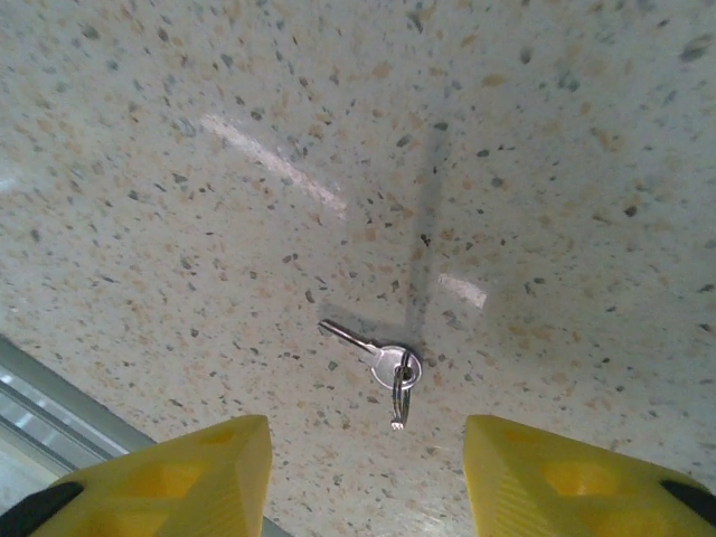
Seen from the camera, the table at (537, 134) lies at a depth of 3.2 inches.
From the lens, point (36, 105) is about 4.6 inches away.
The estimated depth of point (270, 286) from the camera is 4.7 inches.
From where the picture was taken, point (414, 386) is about 4.7 inches away.
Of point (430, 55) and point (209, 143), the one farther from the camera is point (209, 143).
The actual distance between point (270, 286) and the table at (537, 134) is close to 3.0 inches.
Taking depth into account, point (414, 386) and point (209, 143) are 3.2 inches apart.
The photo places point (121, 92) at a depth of 4.2 inches.
